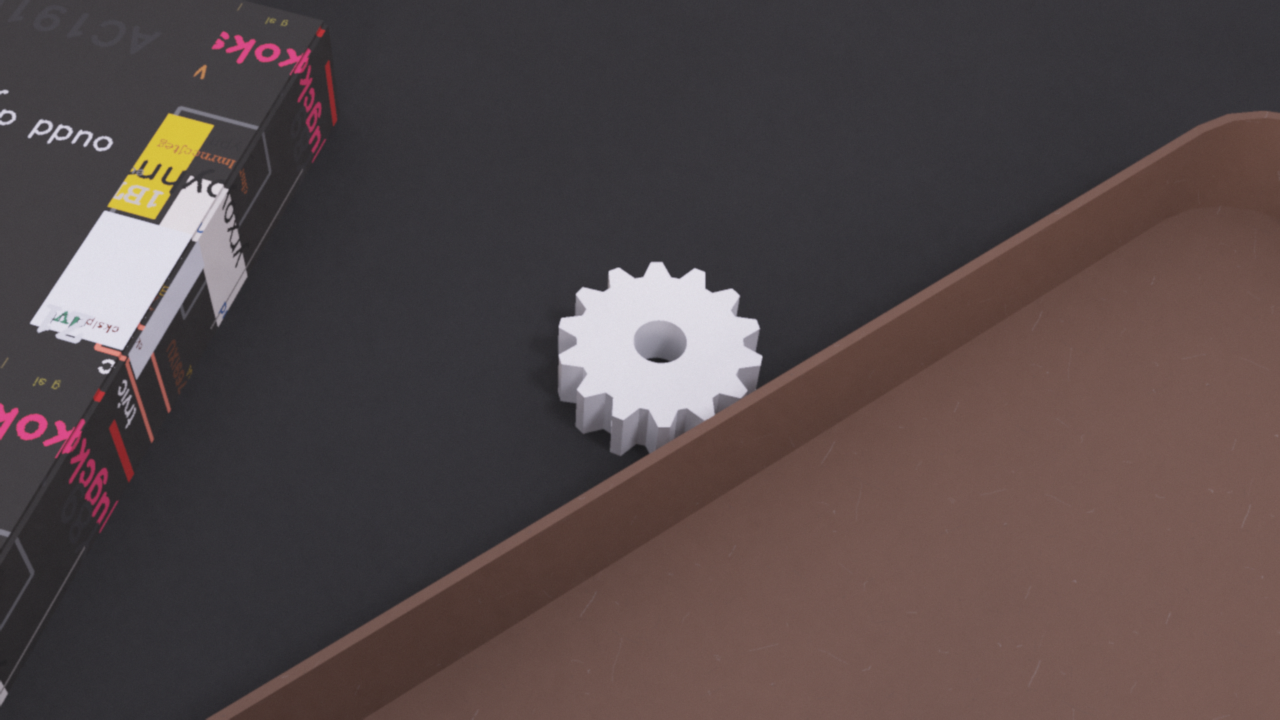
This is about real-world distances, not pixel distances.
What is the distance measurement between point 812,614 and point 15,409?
14.9 cm

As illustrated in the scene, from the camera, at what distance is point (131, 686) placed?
0.987 ft

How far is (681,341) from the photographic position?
1.119 feet

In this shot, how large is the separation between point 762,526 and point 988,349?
0.217ft

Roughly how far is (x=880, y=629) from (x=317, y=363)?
12.5 centimetres

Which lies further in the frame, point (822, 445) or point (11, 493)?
point (822, 445)

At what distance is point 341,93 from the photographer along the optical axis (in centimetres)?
39.0

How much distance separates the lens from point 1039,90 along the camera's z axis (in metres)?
0.402

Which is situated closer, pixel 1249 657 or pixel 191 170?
pixel 1249 657

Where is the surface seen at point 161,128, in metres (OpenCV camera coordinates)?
(-0.097, -0.047, 0.342)

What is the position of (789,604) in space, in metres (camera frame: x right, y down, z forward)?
(0.028, 0.046, 0.314)

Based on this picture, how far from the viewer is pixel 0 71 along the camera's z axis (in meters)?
0.349

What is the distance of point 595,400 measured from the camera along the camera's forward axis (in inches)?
12.97

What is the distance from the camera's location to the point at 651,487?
0.997 feet

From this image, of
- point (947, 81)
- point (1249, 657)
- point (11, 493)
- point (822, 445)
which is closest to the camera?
point (11, 493)

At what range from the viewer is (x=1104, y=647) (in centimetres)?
31.2

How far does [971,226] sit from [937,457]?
6.5 centimetres
